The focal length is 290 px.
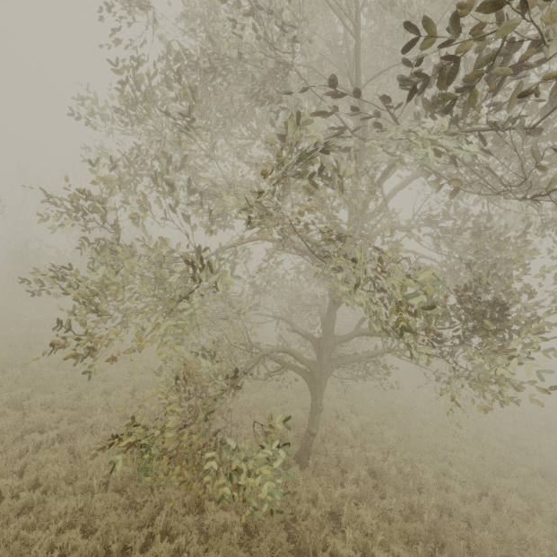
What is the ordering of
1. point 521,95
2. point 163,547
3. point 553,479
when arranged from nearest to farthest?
1. point 521,95
2. point 163,547
3. point 553,479

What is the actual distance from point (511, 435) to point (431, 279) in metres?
14.4

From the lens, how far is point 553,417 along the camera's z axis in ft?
50.7

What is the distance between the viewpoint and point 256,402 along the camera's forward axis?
1197 centimetres

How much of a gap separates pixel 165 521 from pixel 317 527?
3.43 m

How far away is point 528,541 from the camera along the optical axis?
24.6ft

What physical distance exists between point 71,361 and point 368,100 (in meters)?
14.8

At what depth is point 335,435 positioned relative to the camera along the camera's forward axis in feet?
35.3

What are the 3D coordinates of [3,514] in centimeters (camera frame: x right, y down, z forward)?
(-575, 493, 607)

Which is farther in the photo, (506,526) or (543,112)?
(506,526)

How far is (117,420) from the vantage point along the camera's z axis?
30.3 ft

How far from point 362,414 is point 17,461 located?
11.7 m

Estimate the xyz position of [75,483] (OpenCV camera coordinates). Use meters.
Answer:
(-4.83, 4.91, 6.92)

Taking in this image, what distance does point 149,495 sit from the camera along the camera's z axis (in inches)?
286

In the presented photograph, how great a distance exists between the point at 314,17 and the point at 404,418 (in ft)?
49.3

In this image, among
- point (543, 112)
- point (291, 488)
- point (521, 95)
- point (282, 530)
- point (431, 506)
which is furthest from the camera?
point (431, 506)

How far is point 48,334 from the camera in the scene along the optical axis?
1482 cm

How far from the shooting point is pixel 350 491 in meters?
8.10

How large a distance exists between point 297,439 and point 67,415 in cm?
768

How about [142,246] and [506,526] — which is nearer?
[142,246]

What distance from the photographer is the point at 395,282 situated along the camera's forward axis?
3340 millimetres

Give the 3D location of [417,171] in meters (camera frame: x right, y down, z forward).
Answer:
(3.85, -2.95, 7.88)

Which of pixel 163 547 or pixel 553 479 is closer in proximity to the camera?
pixel 163 547
